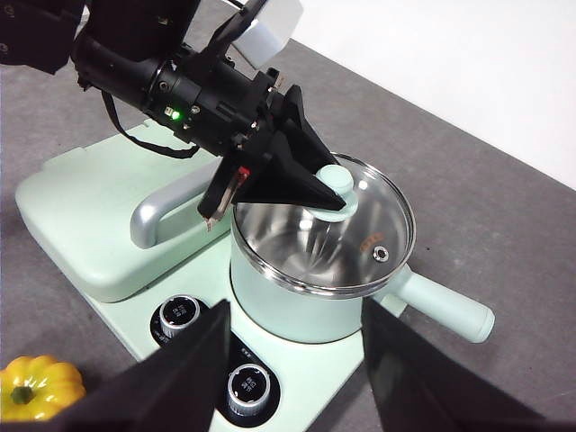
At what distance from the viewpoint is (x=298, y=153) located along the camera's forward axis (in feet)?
1.067

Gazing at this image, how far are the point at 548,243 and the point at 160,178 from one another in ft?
1.695

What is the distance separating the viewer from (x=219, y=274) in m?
0.396

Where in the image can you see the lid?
(362, 229)

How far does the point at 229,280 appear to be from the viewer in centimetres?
39.3

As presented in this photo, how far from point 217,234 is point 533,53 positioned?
53.7cm

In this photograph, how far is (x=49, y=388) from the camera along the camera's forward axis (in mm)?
313

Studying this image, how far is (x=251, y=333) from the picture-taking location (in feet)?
1.179

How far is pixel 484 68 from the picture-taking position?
2.160 feet

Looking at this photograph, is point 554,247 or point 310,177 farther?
point 554,247

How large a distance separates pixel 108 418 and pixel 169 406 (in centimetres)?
1.3

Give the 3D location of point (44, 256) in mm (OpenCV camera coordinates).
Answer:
(-273, 46, 444)

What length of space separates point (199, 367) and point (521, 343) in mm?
466

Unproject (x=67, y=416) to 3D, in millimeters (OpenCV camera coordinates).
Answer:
(-38, 34, 68)

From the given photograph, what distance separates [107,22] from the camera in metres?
0.232

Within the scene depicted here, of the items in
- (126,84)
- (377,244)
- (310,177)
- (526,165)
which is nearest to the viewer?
(126,84)

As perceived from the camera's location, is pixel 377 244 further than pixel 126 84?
Yes

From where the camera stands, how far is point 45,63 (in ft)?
0.800
